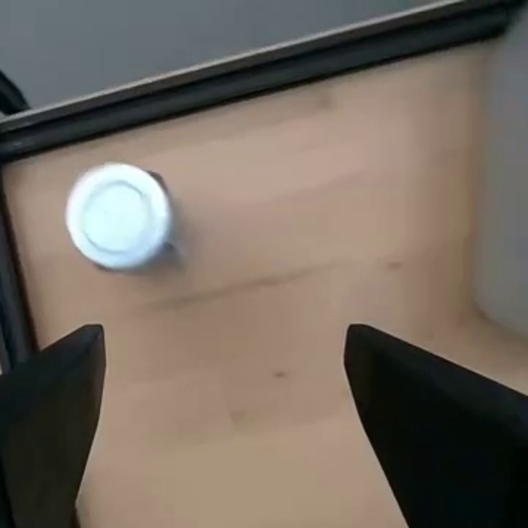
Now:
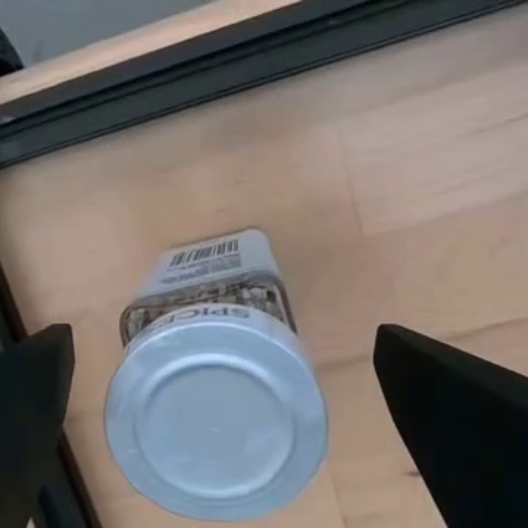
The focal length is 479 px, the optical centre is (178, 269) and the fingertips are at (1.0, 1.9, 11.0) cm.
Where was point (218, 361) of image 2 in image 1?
[122, 179]
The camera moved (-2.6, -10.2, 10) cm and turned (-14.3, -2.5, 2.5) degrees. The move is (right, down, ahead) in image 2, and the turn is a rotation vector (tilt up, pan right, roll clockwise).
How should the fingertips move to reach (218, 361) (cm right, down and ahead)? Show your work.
In image 1: (122, 179)
Lens distortion: small
Without the rotation = (122, 179) rotated by (14.3, 2.5, -2.5) degrees = (133, 49)
Parallax in y = 49 - 361 = -312 px
Pixels from centre = 49 - 269 = -220 px
Depth = (focal length * move down - pixels from centre * move ahead) / parallax = (479 * (-10.2) - (-220) * 10) / (-312) = (-4885.8 - (-2200)) / (-312) = -2685.8 / (-312) = 8.6 cm
Right of the camera = (x - centre x) * depth / focal length = (218 - 178) * 8.6 / 479 = 0.7 cm
Down from the camera = (y - centre y) * depth / focal length = (361 - 269) * 8.6 / 479 = 1.7 cm
From the fingertips = (right, down, depth) - fingertips = (0.7, 1.7, 8.6) - (1.0, 1.9, 11.0) = (-0.3, -0.2, -2.4) cm
Between the fingers? maybe
